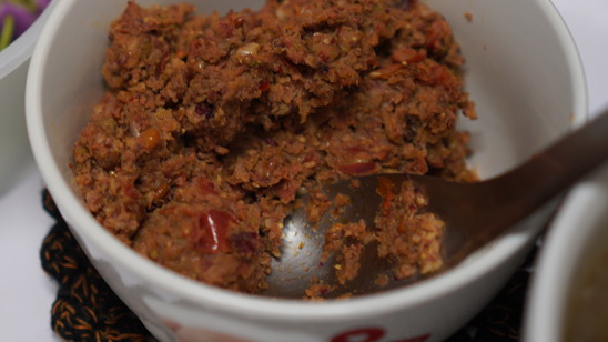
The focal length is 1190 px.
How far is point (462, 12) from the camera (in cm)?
29.0
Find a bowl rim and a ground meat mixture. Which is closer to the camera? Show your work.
Bowl rim: pixel (247, 300), depth: about 23.3 cm
Ground meat mixture: pixel (265, 117), depth: about 28.2 cm
Comparison: 23.3 < 28.2
Closer: bowl rim
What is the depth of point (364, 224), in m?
0.274
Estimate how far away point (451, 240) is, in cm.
25.7
